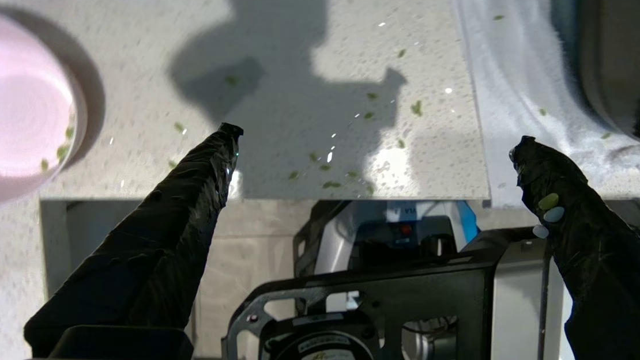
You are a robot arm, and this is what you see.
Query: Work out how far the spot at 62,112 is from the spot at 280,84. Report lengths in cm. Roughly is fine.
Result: 16 cm
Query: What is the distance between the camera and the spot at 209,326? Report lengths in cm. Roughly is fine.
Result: 127 cm
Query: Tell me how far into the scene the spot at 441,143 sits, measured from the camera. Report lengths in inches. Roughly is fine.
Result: 13 in
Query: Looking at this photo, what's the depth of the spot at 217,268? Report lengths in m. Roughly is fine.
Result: 1.22 m
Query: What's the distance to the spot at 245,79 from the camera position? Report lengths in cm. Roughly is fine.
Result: 29 cm
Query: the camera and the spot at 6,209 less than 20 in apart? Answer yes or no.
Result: yes
